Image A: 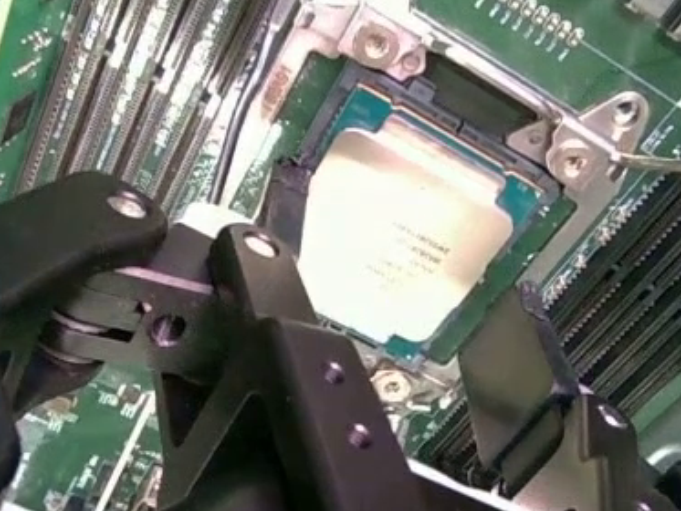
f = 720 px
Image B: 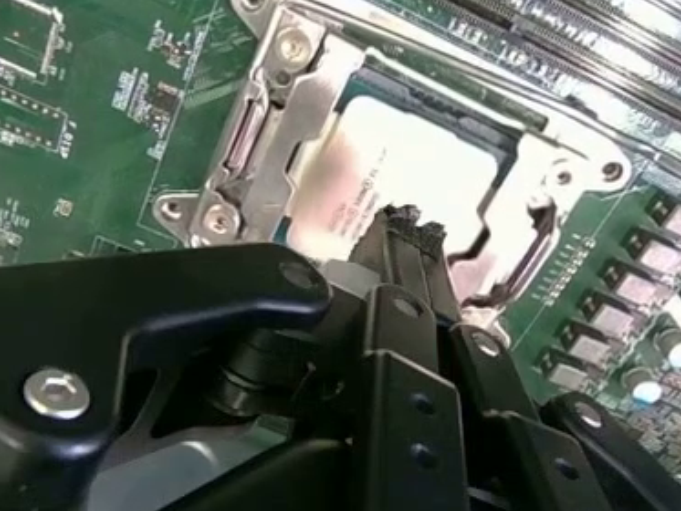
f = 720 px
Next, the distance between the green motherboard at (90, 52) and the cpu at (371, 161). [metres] ~0.069 m.
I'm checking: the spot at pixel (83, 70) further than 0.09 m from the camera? Yes.
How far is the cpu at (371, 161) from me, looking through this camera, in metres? ~0.169 m.
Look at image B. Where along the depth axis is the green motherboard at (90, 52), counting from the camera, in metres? ~0.167 m.
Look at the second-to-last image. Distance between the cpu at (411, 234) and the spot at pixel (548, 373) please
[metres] ~0.049 m.
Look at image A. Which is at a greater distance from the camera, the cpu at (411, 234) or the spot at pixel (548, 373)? The cpu at (411, 234).
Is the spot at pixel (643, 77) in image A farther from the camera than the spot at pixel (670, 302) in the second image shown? No.
